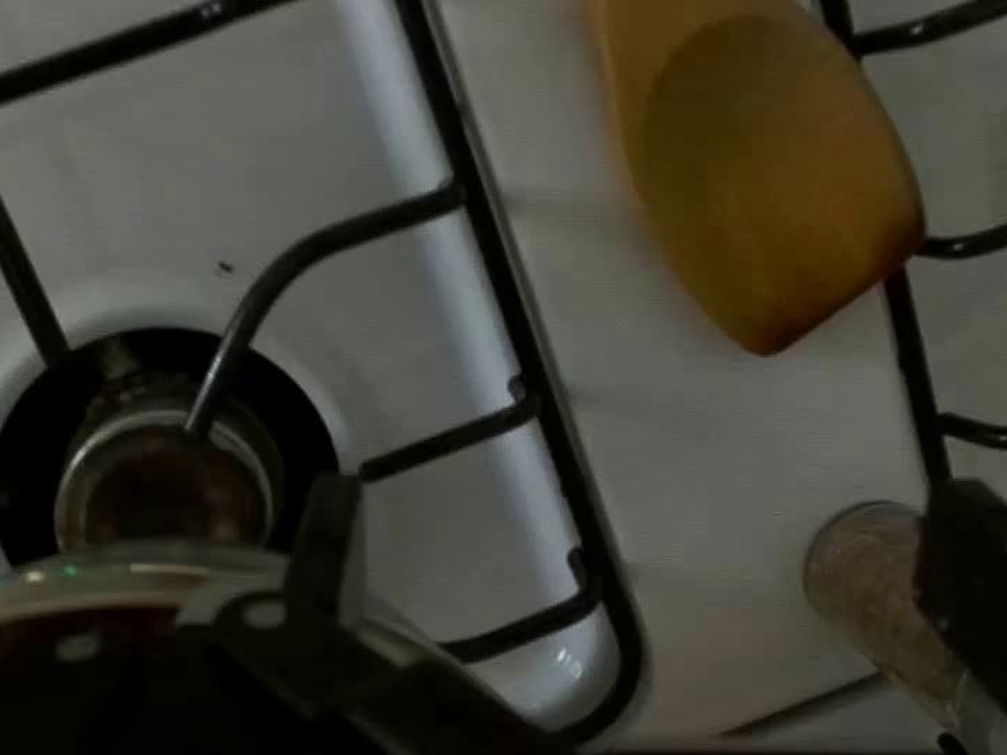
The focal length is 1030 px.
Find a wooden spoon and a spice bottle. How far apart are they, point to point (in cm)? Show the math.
Wooden spoon: pixel (760, 171), depth ≈ 27.2 cm
Spice bottle: pixel (866, 593), depth ≈ 28.2 cm
Difference across the image ≈ 11.7 cm
Depth difference = 28.2 - 27.2 = 1.0 cm
Straight-line distance = sqrt(difference across the image^2 + depth difference^2) = sqrt(11.7^2 + 1.0^2) = 11.7 cm
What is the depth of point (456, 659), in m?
0.33
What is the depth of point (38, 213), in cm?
28.4
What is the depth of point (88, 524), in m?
0.29
